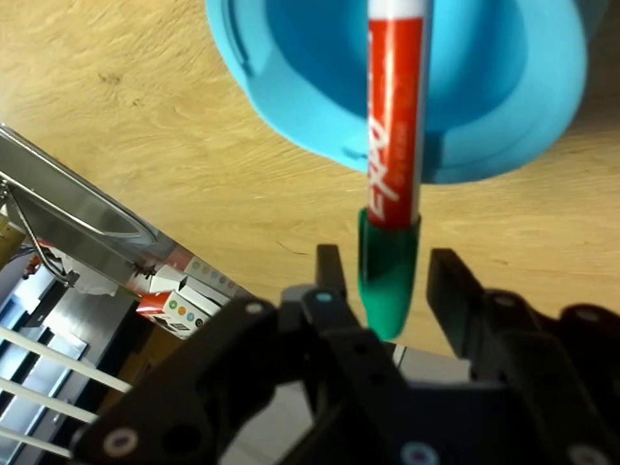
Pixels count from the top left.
From where this photo was taken, how far away is the metal sink @ [27, 168]?
The metal sink @ [27, 168] sits about 80.7 centimetres away.
the spot at [209, 122] further than 70 centimetres from cam
nope
quick check: the spot at [229, 433] or the spot at [193, 169] closer to cam?
The nearer one is the spot at [229, 433].
From where this photo was taken, how far away is the spot at [54, 372]?
The camera is 371.1 centimetres from the spot at [54, 372].
Estimate the distance between the camera and the spot at [246, 280].
It's 75.3 centimetres away.
Which has more distance from the camera: the spot at [271, 221] or the spot at [205, 396]?
The spot at [271, 221], it's more distant.
